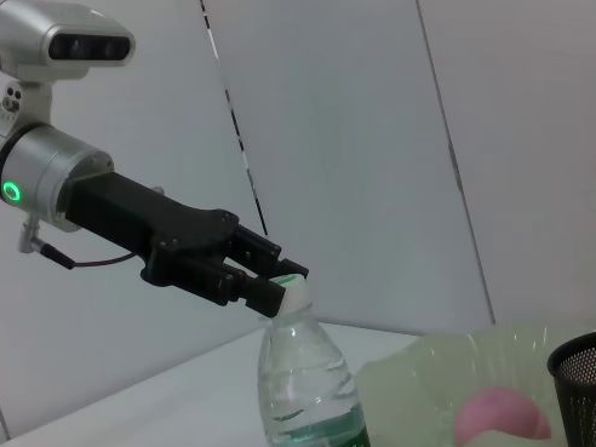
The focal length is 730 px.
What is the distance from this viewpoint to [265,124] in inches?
38.04

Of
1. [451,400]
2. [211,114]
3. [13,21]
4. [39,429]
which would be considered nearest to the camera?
[13,21]

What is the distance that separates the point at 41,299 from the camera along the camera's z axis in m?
0.901

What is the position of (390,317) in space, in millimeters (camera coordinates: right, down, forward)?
(111, 113, 874)

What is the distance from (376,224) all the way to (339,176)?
0.076 meters

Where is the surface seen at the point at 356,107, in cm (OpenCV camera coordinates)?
(6.5, -12.8, 80.6)

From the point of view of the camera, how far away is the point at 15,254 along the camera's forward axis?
88.6 centimetres

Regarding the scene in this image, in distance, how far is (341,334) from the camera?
36.42 inches

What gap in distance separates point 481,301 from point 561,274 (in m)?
0.108

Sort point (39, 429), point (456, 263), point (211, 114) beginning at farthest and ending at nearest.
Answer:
point (211, 114) → point (39, 429) → point (456, 263)

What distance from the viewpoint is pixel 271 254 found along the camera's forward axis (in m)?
0.477

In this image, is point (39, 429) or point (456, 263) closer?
point (456, 263)

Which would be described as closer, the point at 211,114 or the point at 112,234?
the point at 112,234

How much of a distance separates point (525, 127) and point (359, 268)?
321 mm

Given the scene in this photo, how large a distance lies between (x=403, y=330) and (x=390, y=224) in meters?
0.131

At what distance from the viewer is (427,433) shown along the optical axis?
582 millimetres

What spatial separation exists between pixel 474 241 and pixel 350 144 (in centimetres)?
19.1

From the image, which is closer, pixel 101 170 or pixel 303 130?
pixel 101 170

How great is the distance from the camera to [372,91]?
2.552ft

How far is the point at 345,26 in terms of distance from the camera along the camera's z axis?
0.780 meters

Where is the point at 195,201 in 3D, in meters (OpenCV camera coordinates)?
(-0.140, -0.030, 1.003)

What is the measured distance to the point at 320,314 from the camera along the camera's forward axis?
39.33 inches

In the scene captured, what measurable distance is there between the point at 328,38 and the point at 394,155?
15.2cm
